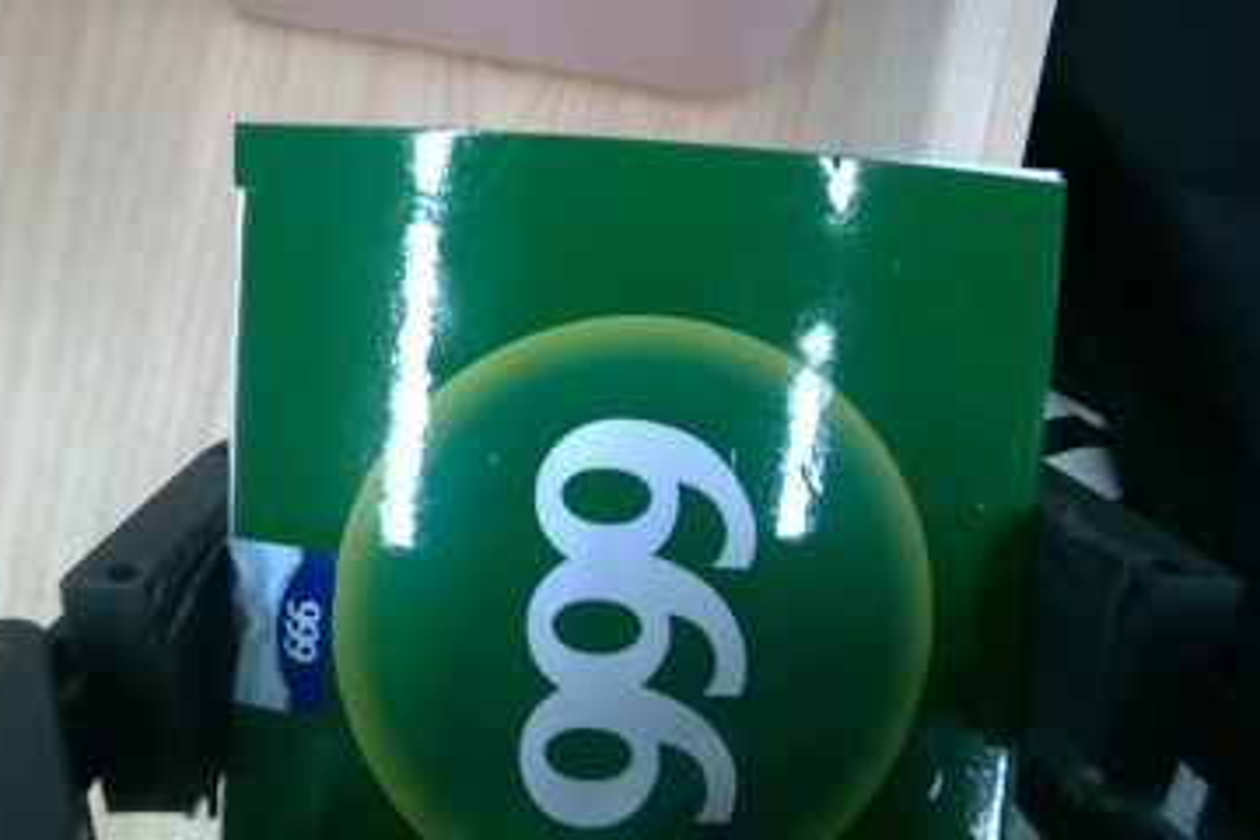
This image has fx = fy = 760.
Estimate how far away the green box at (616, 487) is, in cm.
7.3
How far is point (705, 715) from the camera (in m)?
0.073
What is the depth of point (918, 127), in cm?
18.2
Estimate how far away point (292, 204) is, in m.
0.071
